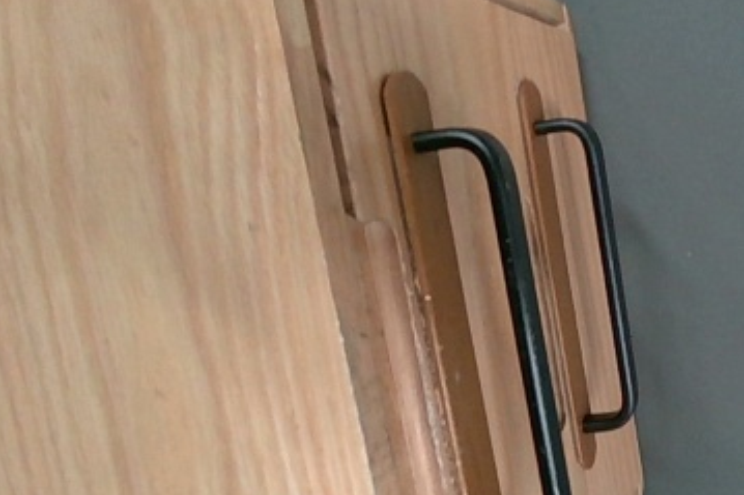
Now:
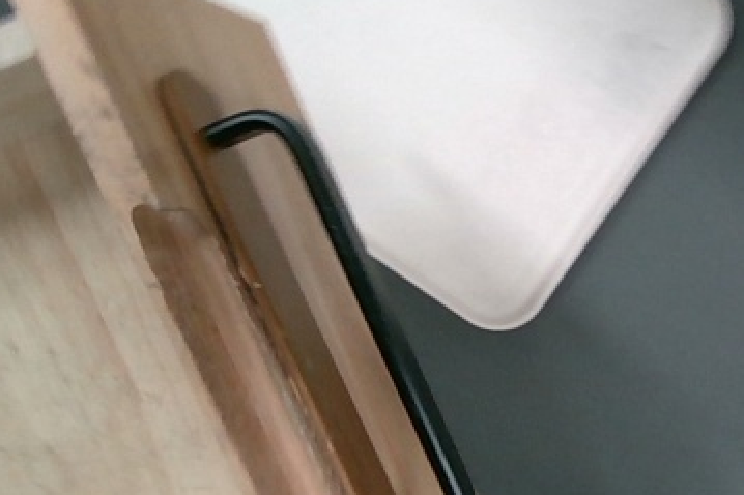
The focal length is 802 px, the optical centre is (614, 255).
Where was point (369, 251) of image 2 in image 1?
out of view
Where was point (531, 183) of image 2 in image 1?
out of view
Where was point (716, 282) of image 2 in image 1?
out of view
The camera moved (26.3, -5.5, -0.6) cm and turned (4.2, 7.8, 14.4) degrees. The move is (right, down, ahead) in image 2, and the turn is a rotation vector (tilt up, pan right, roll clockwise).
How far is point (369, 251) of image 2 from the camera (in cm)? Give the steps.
In image 1: out of view, so can't triangulate
Depth ≈ 53.4 cm
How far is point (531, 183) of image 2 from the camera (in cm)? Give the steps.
In image 1: out of view, so can't triangulate
Depth ≈ 52.5 cm
